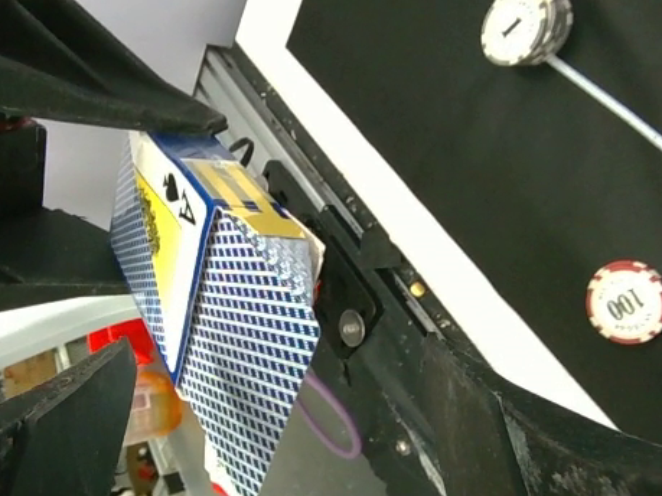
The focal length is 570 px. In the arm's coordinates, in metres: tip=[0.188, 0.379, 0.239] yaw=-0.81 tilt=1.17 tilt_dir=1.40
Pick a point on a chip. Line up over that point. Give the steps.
Chip: at (629, 306)
Going straight down, the gripper lands at: (277, 351)
Offset right in the image ≈ -0.011 m, after correcting for the viewing angle (in raw pixels, the point is right of the landing spot)
Offset up in the image ≈ -0.003 m
Image right, in the arm's axes = (cos(yaw), sin(yaw)) = (cos(-0.81), sin(-0.81)) = (0.689, -0.724)
Image up, in the arm's axes = (-sin(yaw), cos(yaw)) = (0.724, 0.689)
Move = offset right * image right + offset up * image up = -0.011 * (0.689, -0.724) + (-0.003) * (0.724, 0.689) = (-0.010, 0.006) m
Target = tip + move = (0.188, 0.379) + (-0.010, 0.006) = (0.178, 0.385) m
Length of the move = sqrt((-0.010)^2 + 0.006^2) = 0.012 m
Lined up already (within 0.02 m)? 0.012 < 0.02, so yes
